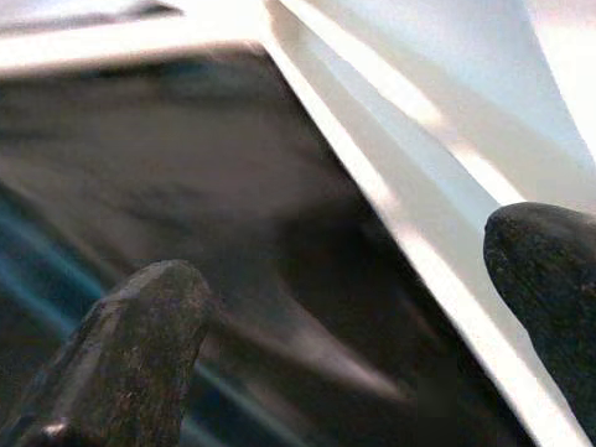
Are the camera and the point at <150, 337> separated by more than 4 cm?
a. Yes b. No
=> a. Yes
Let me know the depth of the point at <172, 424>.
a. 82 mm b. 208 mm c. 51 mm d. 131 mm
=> a. 82 mm
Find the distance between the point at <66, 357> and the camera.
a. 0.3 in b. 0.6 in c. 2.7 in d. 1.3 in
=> c. 2.7 in
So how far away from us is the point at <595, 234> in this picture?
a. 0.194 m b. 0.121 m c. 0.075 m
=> c. 0.075 m
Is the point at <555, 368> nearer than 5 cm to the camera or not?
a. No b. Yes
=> a. No
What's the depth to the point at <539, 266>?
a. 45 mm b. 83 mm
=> b. 83 mm
